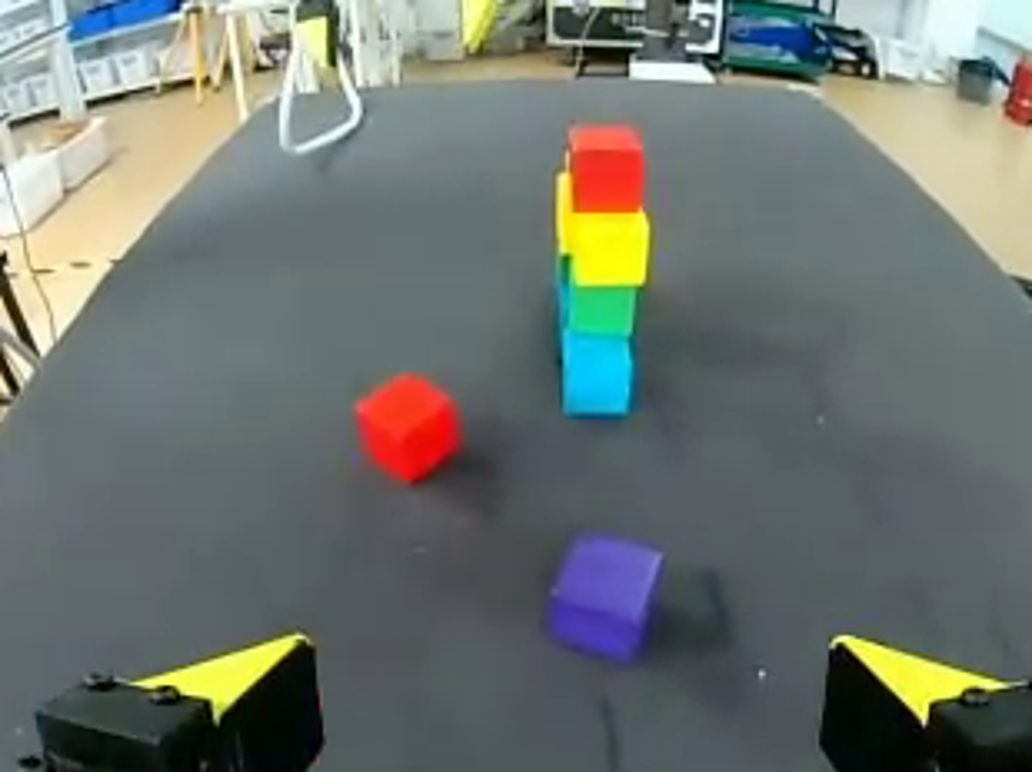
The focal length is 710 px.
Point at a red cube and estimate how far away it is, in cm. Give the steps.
Location: (411, 417)
Endpoints: (381, 386), (437, 469)
Size in pixels = √((437 − 381)² + (469 − 386)²) = 100 px
Actual size ≈ 4.3 cm
Distance = focal length × actual size ÷ size in pixels = 710 × 4.3 ÷ 100 = 30.5 cm
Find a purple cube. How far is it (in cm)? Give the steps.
Location: (610, 577)
Endpoints: (557, 584), (647, 607)
Size in pixels = √((647 − 557)² + (607 − 584)²) = 93 px
Actual size ≈ 3.0 cm
Distance = focal length × actual size ÷ size in pixels = 710 × 3.0 ÷ 93 = 22.9 cm
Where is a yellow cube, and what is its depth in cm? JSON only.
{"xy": [610, 244], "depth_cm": 29.4}
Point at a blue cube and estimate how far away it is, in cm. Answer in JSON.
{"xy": [594, 361], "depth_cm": 31.8}
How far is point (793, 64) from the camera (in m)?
3.815
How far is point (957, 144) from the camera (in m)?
3.143
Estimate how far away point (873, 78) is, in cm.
403.4
